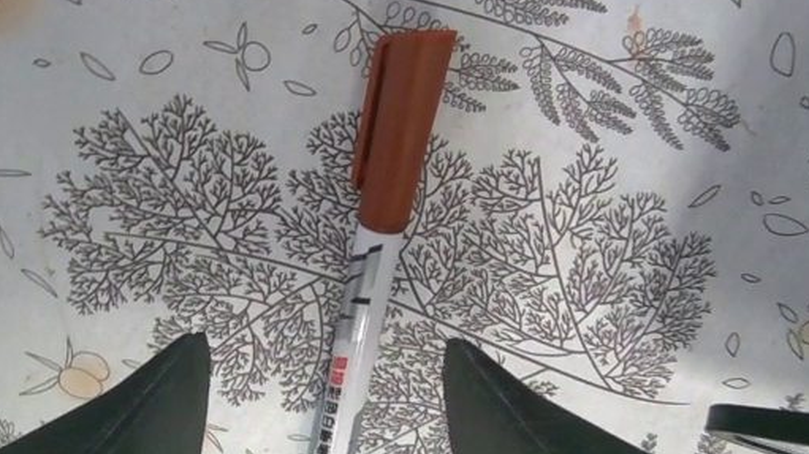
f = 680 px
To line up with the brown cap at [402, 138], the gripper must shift right.
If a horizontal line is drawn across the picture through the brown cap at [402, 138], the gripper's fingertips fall below it.
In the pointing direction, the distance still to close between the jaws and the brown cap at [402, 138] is 0.023 metres.
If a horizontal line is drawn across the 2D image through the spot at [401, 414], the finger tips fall above it.
